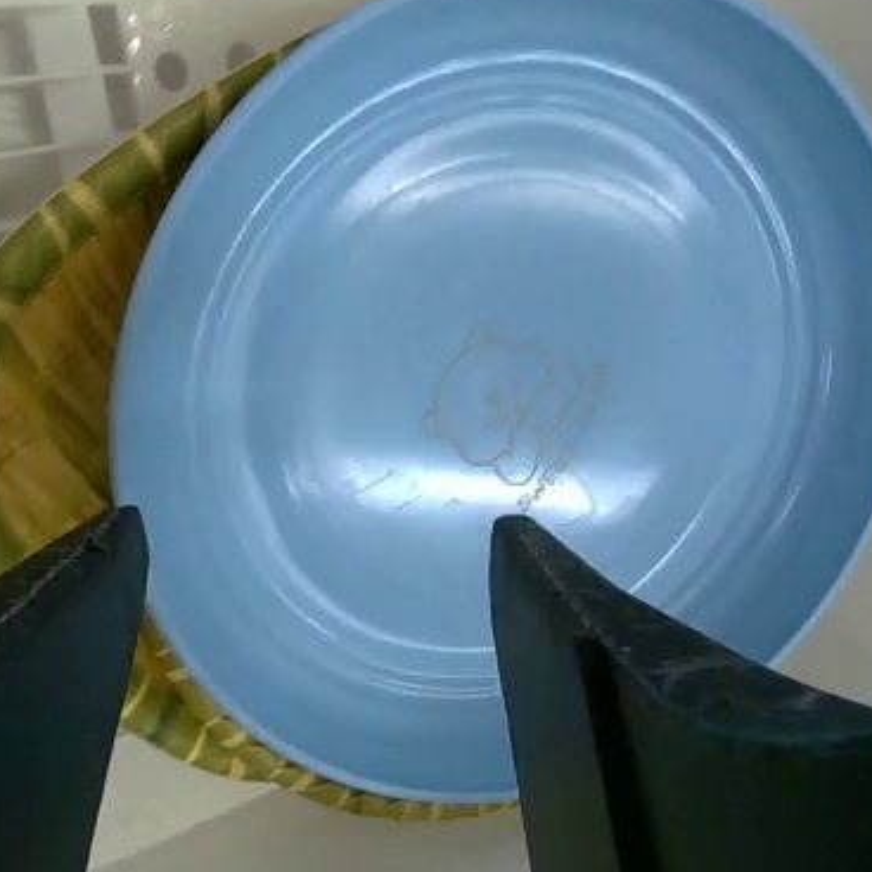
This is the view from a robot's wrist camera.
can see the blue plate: 1
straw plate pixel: (15, 408)
